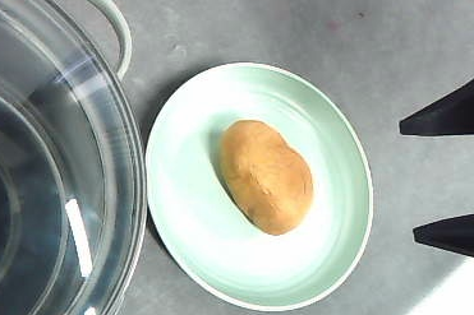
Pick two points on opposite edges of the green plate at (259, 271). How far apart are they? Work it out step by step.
Physical span ≈ 20.3 cm
Edges: (252, 64), (266, 310)
Span in pixels = √((266 - 252)² + (310 - 64)²) = 246 px
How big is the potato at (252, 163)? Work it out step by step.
Physical span ≈ 9.0 cm
Edges: (224, 134), (303, 217)
Span in pixels = √((303 - 224)² + (217 - 134)²) = 115 px
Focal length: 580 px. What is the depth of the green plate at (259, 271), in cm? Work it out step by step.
Depth = focal length · physical span / span in pixels = 580 · 20.3 / 246 = 47.9 cm
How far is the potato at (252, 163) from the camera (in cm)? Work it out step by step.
Depth = focal length · physical span / span in pixels = 580 · 9.0 / 115 = 45.4 cm
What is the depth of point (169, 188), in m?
0.458
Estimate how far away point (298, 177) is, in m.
0.447
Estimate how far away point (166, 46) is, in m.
0.483
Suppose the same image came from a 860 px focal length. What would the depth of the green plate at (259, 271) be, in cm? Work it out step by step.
Depth = focal length · physical span / span in pixels = 860 · 20.3 / 246 = 71.0 cm
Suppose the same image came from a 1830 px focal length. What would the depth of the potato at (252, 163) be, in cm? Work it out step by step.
Depth = focal length · physical span / span in pixels = 1830 · 9.0 / 115 = 143.2 cm
